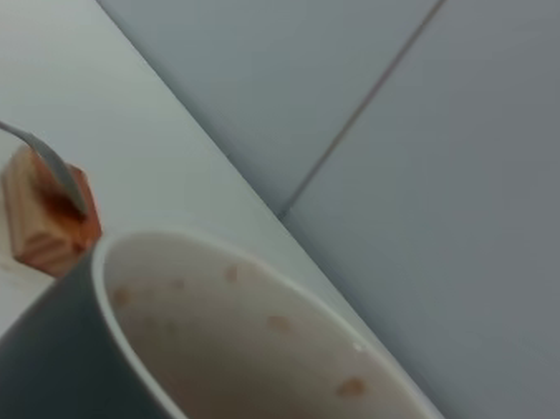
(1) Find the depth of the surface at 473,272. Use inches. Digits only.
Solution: 18.8
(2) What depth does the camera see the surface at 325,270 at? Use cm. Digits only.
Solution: 52.9
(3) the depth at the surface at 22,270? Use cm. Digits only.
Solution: 32.6
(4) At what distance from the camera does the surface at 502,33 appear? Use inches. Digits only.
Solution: 19.3
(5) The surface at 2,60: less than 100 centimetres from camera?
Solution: Yes
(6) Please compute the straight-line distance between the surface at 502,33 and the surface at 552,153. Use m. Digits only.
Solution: 0.066
